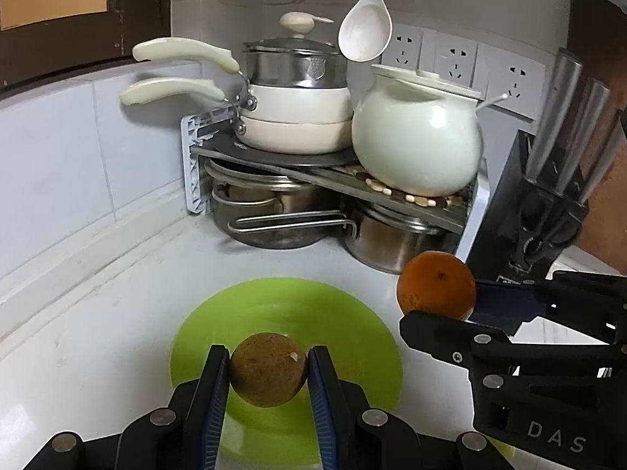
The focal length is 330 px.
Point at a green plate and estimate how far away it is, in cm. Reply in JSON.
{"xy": [327, 306], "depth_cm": 36.4}
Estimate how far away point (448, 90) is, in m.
0.249
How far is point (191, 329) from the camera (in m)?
0.326
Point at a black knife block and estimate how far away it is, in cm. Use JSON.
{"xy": [528, 222], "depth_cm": 26.2}
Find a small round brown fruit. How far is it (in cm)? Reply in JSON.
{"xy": [268, 370], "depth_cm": 10.7}
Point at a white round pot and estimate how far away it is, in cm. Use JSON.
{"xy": [416, 135], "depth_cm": 28.1}
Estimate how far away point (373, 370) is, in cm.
29.9
